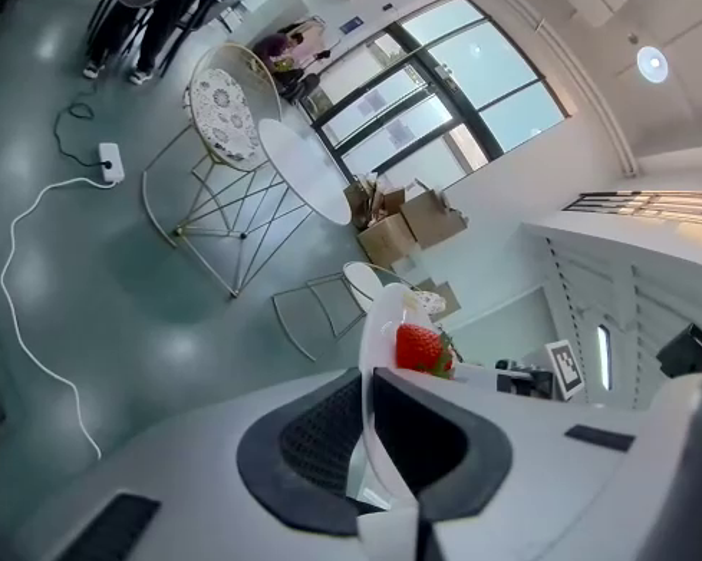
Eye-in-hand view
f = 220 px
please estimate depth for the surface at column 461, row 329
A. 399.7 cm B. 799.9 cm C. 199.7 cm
A.
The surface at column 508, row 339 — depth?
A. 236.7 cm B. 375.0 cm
B.
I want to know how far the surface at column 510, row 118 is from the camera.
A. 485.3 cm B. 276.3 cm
B.
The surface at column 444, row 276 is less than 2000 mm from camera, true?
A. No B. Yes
A.
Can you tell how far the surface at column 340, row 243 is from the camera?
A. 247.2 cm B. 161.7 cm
A.
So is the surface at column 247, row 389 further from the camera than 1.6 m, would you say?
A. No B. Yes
A.
